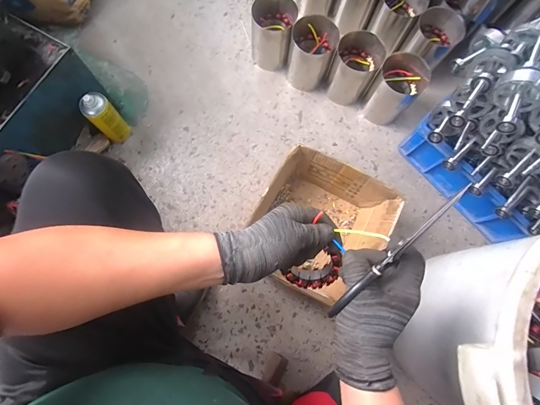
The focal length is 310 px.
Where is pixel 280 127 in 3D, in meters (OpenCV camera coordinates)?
(0.029, -0.214, 0.902)

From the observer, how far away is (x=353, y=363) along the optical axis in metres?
0.33

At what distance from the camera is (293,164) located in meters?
0.79

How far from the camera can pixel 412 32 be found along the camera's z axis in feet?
2.84

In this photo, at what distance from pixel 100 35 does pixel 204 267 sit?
911 millimetres

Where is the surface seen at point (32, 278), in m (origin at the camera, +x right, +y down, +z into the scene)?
(-0.210, 0.067, 0.271)

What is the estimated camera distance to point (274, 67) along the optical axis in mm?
940

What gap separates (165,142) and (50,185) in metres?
0.53

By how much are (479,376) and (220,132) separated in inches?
29.80

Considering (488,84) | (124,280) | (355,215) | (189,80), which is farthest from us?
(189,80)

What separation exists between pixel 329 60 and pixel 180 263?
723mm

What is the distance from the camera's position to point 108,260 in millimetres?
307

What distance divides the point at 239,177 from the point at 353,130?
1.173 ft

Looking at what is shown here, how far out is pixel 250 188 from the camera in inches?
33.97

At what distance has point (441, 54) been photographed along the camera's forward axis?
0.86 meters

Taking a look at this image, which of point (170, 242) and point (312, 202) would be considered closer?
point (170, 242)

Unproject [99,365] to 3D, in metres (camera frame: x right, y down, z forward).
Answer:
(-0.201, 0.192, 0.364)

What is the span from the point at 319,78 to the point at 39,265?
83.4 cm

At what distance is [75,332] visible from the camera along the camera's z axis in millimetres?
369

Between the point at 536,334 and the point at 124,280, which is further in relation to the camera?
the point at 536,334

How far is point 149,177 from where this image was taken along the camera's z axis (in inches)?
33.24

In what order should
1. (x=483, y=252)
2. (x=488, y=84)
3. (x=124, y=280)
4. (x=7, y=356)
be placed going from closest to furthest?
(x=124, y=280)
(x=7, y=356)
(x=483, y=252)
(x=488, y=84)
